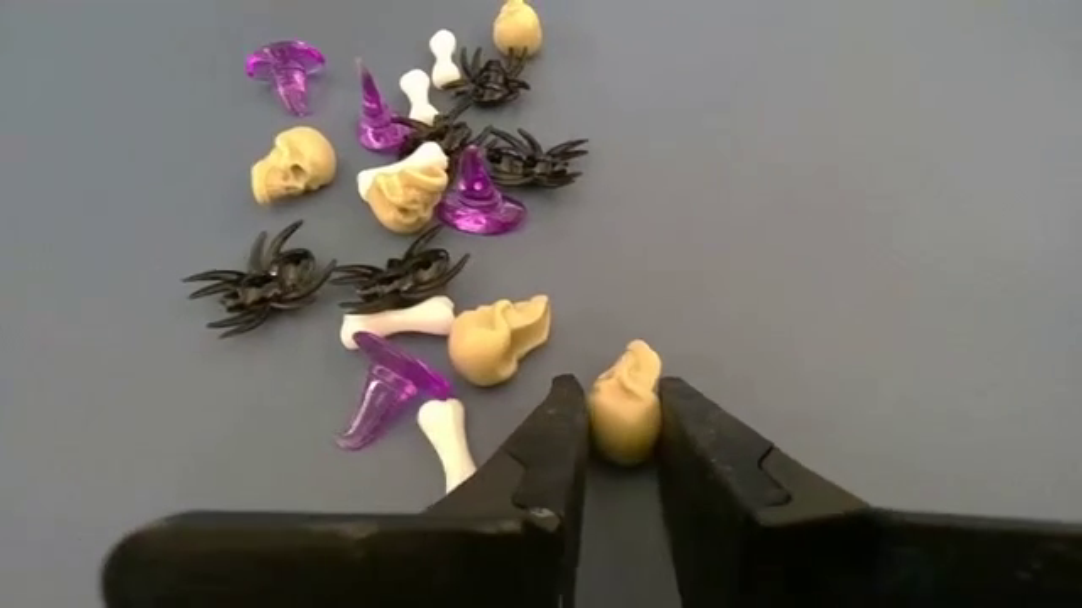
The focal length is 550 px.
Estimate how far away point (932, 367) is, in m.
0.12
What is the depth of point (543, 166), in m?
0.15
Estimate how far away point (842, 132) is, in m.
0.16
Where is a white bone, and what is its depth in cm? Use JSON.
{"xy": [442, 416], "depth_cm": 10.7}
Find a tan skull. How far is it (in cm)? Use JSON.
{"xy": [295, 169], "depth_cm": 14.3}
